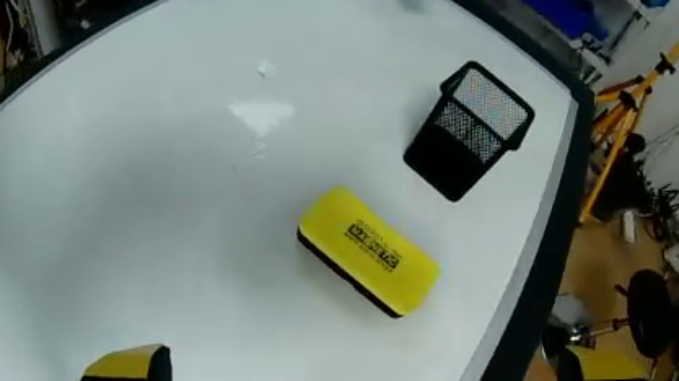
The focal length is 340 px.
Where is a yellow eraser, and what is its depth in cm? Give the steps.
Pixel: (394, 274)
Endpoints: (312, 206), (423, 297)
Size in the image = sqrt((423 - 312)^2 + (297 - 206)^2) = 144 px
Real size ≈ 10.8 cm
Depth = focal length * real size / size in the image = 340 * 10.8 / 144 = 25.5 cm
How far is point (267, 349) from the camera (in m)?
0.225
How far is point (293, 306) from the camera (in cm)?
24.5
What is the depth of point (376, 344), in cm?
24.9
